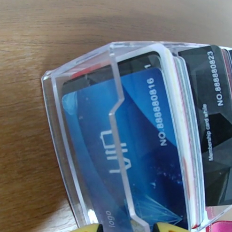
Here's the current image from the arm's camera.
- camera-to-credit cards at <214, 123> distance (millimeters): 80
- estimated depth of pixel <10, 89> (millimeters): 92
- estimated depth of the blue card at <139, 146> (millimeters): 78
